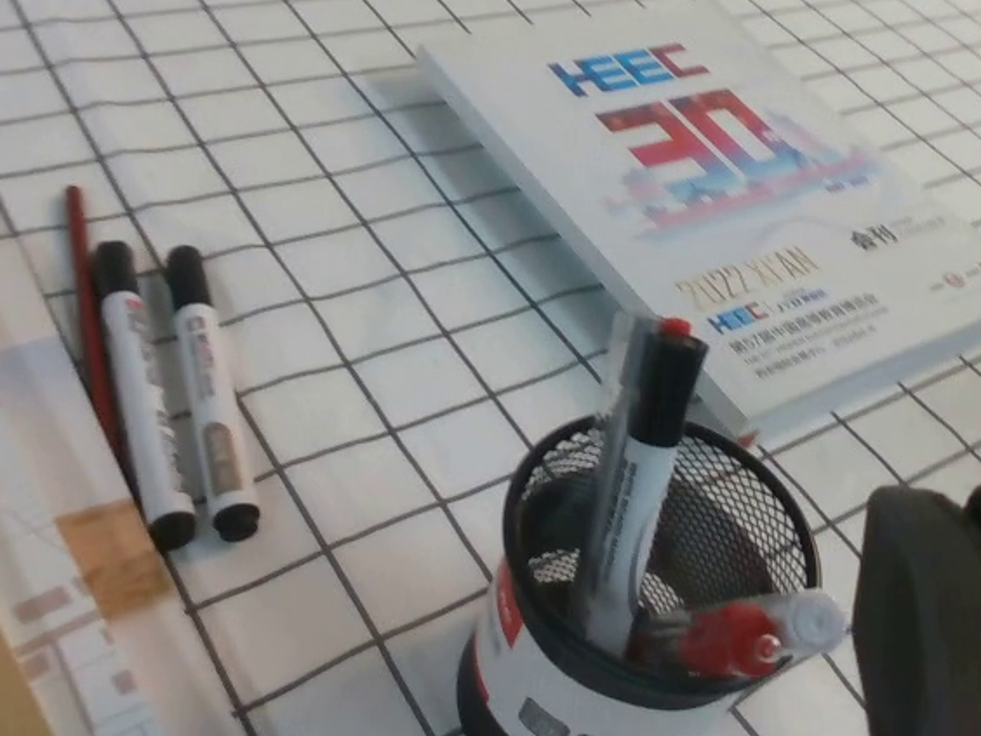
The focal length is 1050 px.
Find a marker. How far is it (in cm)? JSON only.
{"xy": [230, 486], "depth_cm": 36.5}
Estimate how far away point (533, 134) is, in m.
0.533
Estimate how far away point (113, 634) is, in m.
0.326
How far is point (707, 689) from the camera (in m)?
0.258
